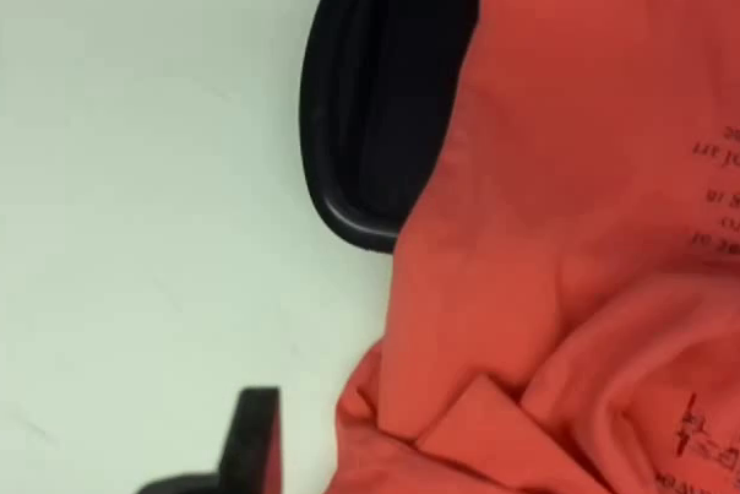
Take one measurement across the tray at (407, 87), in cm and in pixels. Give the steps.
True span ≈ 6.8 cm
Edges: (309, 35), (457, 75)
Span in pixels = √((457 - 309)² + (75 - 35)²) = 153 px
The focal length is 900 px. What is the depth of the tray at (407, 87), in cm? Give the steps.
Distance from the camera = focal length × true span / span in pixels = 900 × 6.8 / 153 = 40.0 cm
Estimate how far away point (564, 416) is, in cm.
36.3
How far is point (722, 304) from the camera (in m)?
0.309
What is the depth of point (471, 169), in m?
0.377
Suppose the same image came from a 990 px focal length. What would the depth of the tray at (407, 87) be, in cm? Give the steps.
Distance from the camera = focal length × true span / span in pixels = 990 × 6.8 / 153 = 44.0 cm
